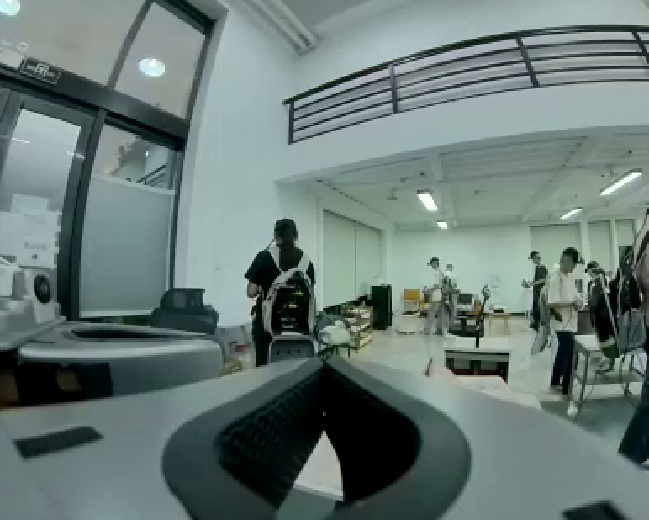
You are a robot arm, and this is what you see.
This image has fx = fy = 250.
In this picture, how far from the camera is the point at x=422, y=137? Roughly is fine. 7 ft
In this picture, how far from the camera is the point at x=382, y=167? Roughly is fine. 11 ft
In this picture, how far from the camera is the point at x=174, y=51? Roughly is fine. 7 ft
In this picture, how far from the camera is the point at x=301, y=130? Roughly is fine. 11 ft
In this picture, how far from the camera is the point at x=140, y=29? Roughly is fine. 6 ft
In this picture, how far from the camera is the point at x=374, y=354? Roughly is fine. 14 ft
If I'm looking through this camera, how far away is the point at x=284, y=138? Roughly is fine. 11 ft
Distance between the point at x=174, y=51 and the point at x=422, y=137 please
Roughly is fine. 10 ft
